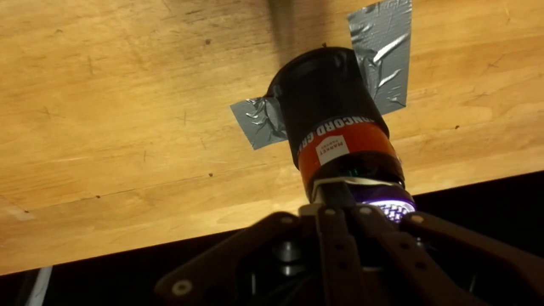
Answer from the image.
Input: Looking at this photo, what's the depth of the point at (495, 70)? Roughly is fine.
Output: 12 inches
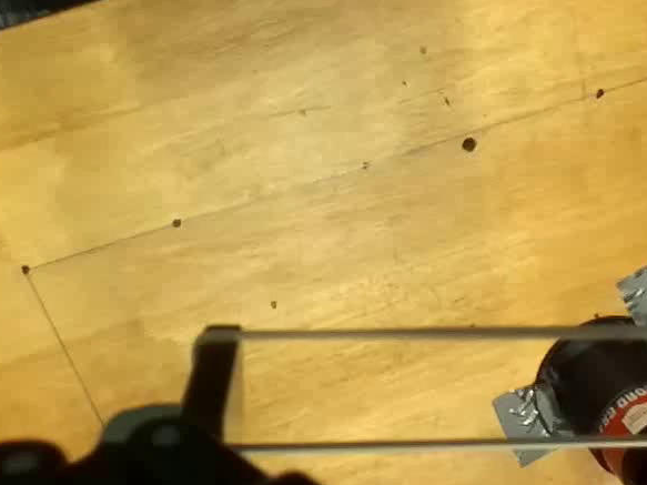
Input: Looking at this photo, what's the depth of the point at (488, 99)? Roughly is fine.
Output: 21 inches
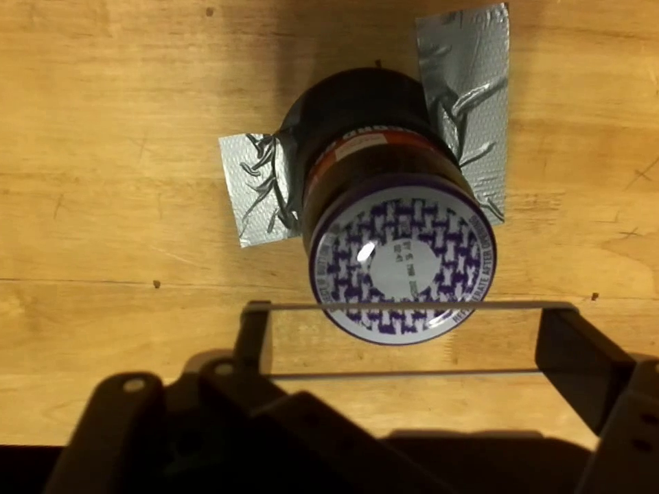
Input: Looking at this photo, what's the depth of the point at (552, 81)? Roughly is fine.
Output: 11 inches
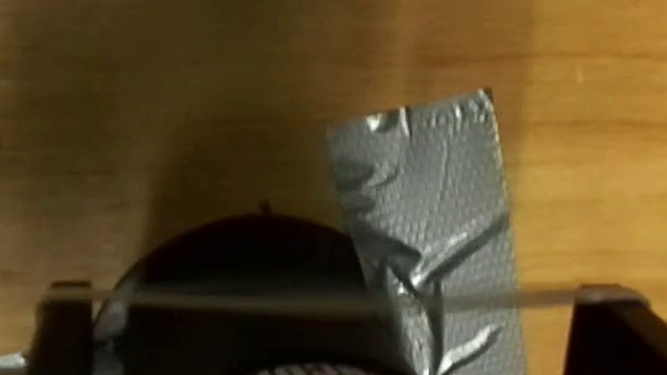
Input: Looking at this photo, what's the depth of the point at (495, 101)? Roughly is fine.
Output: 11 inches
